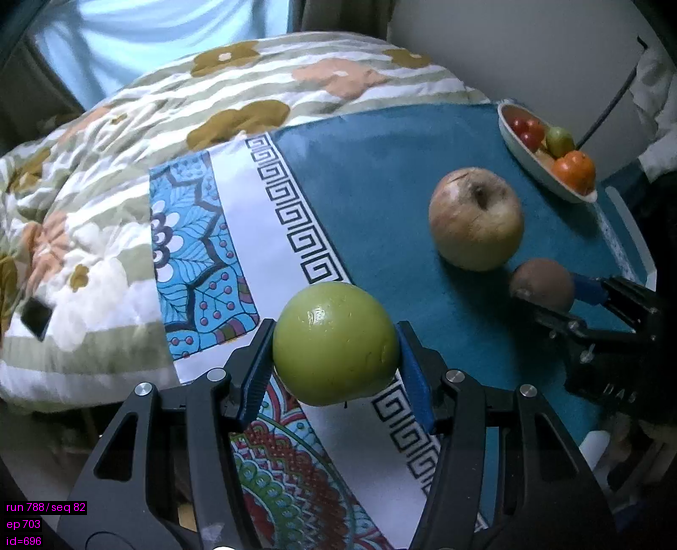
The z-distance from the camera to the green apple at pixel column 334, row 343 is 86 mm.
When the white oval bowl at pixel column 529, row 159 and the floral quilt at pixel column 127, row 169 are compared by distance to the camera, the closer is the white oval bowl.
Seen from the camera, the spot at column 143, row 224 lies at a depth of 175 mm.
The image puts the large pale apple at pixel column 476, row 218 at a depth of 140 mm.
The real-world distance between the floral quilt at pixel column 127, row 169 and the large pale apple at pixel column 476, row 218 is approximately 691 mm.
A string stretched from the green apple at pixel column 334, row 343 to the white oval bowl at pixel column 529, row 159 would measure 310 mm.
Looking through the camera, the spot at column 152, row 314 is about 143 mm away.
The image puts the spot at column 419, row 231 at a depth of 196 mm.
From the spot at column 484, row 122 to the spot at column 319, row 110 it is 402 mm.
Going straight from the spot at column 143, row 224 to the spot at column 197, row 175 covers 66 mm.
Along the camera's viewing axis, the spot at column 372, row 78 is 671 mm out.
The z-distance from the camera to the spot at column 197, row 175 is 202 mm.
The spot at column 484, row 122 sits 299 mm from the camera.
